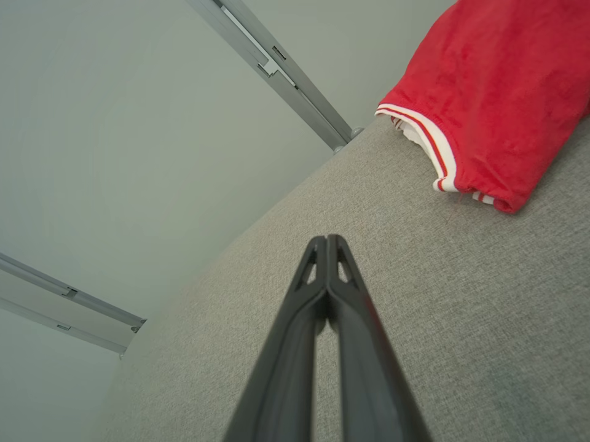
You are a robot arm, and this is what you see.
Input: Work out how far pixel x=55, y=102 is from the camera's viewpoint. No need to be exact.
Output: Around 0.56 m.
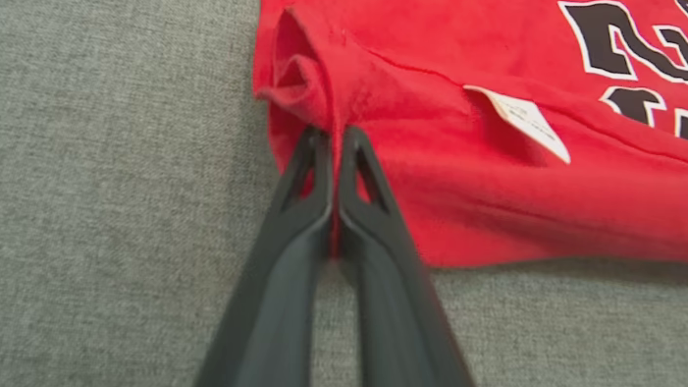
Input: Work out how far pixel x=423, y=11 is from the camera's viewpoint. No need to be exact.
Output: Around 0.19 m.
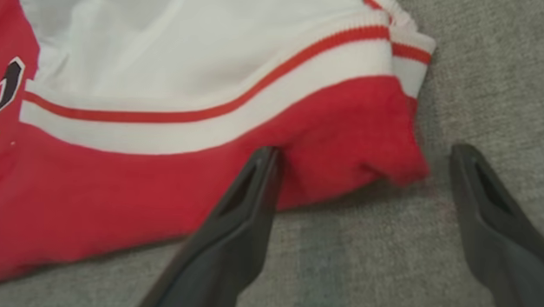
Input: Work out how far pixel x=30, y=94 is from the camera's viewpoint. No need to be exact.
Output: Around 0.20 m.
